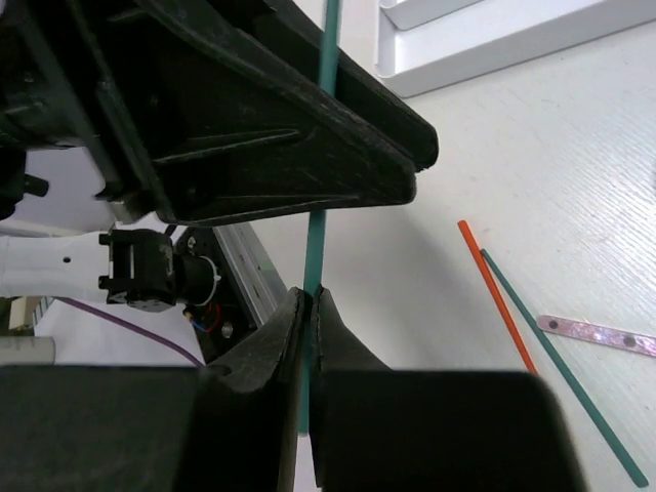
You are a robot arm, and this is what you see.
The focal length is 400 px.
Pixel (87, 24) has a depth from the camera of 4.2 in.
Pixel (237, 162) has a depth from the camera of 5.2 in.
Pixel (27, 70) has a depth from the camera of 5.6 in.
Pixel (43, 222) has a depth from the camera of 27.2 in.
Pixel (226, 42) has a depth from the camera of 4.2 in.
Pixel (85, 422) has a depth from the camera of 1.2 in.
